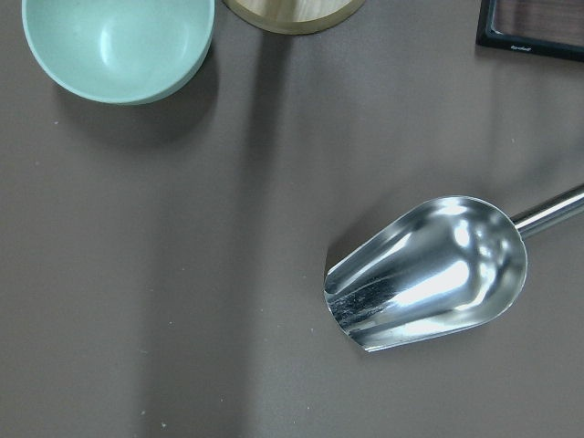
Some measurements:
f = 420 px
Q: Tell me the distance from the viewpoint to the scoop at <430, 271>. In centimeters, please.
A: Approximately 32.4 centimeters
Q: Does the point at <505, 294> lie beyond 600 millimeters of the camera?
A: No
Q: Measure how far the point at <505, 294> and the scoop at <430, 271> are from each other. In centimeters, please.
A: Approximately 5.4 centimeters
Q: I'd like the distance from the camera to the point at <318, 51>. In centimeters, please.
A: Approximately 35.0 centimeters
